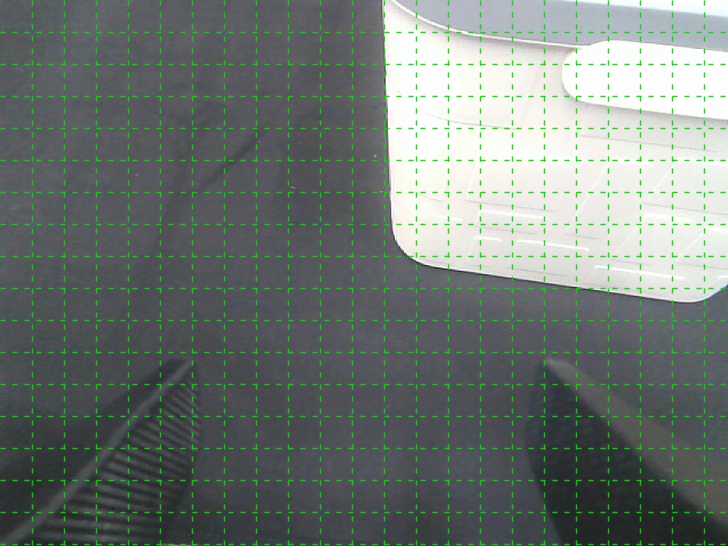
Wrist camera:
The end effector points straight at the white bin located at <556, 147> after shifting 87 millimetres right and 26 millimetres up.
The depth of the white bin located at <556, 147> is 251 millimetres.
